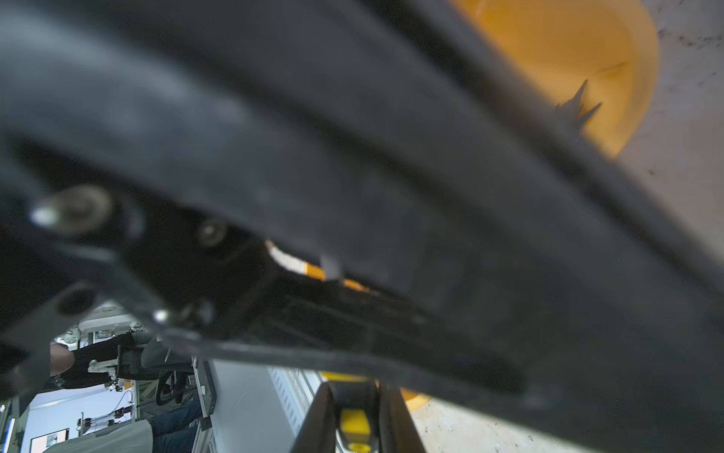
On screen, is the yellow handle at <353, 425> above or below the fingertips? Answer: Below
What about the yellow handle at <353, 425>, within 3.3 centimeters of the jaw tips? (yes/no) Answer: Yes
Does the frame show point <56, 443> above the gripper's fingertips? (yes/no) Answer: No
